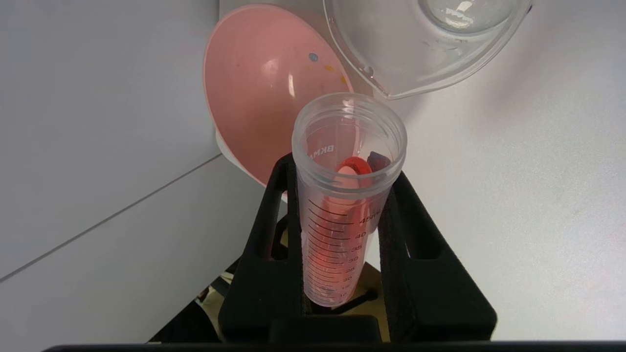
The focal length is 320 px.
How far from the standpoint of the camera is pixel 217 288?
0.83 meters

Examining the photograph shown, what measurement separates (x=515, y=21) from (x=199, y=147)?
361 mm

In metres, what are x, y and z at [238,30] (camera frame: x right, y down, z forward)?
(-0.055, -0.110, 0.242)

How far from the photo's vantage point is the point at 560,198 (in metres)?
0.22

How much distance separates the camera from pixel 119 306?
0.47m

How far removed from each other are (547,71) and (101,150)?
364 mm

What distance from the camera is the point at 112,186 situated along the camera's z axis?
1.088ft

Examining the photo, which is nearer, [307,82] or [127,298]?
[307,82]

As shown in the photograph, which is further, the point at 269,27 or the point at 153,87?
the point at 153,87

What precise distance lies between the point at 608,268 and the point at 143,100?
1.351 feet

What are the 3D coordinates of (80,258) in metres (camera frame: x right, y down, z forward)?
(-0.256, 0.095, 0.350)

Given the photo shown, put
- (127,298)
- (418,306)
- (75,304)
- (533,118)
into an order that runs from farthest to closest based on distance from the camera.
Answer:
(127,298), (75,304), (533,118), (418,306)

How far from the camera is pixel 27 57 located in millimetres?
212

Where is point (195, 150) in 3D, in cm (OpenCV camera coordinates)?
(-15.1, -3.0, 41.6)

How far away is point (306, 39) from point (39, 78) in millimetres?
199

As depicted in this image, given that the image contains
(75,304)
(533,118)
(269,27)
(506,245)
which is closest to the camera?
(533,118)

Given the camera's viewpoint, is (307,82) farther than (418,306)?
Yes

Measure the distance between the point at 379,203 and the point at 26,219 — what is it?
320 millimetres

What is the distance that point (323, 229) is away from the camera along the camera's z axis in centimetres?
11.1

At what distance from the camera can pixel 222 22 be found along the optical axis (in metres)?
0.22

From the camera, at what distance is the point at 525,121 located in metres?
0.21

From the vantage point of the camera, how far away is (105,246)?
373mm

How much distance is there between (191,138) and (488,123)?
0.33 metres
